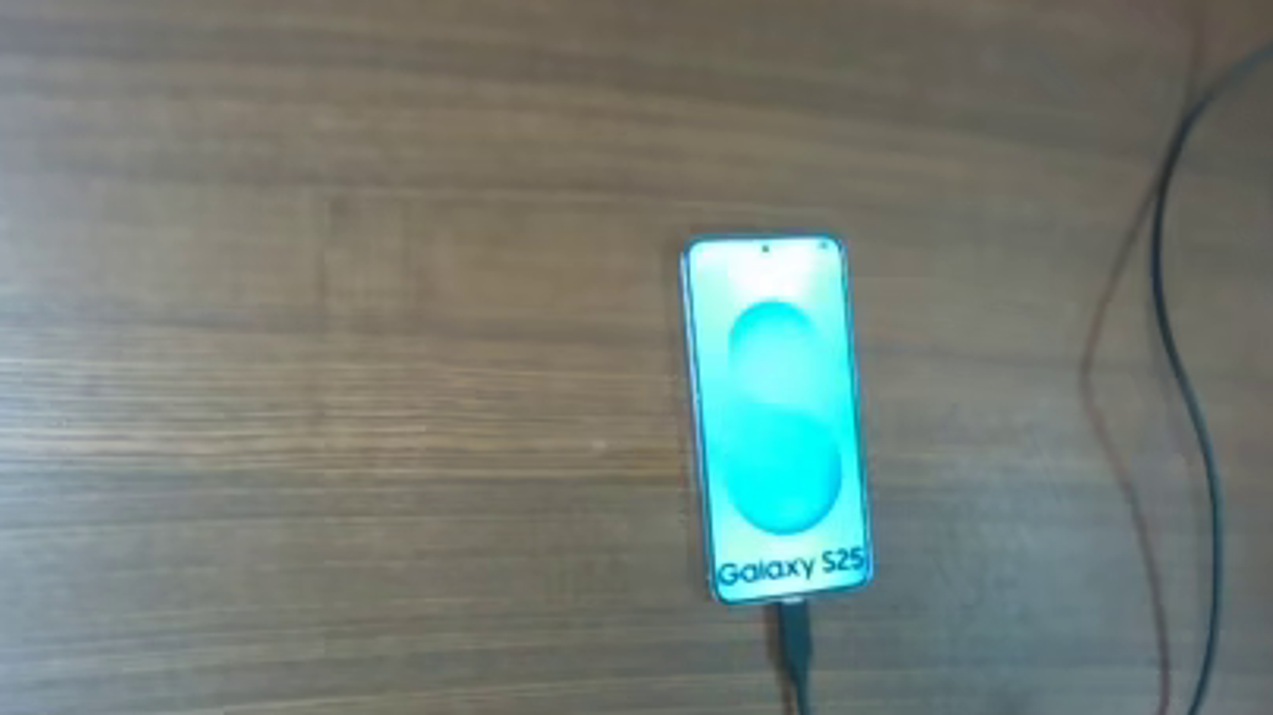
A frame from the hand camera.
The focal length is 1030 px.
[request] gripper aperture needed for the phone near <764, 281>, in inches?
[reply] Probably around 3 in.
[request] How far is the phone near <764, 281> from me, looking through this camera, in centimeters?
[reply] Estimated at 42 cm.
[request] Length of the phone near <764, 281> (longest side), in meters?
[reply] Roughly 0.15 m.
